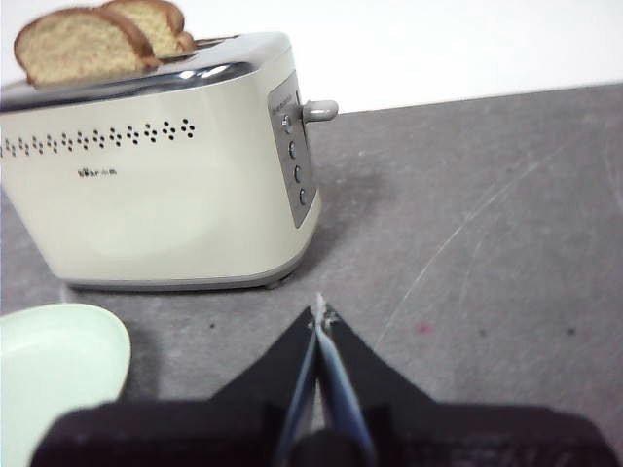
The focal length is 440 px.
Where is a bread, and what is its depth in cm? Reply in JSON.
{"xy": [73, 45], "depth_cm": 30.5}
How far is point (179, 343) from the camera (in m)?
0.330
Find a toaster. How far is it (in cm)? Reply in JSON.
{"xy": [155, 175], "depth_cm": 31.1}
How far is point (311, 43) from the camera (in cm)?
71.7
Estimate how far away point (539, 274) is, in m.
0.329
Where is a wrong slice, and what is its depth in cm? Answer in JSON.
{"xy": [155, 20], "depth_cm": 35.6}
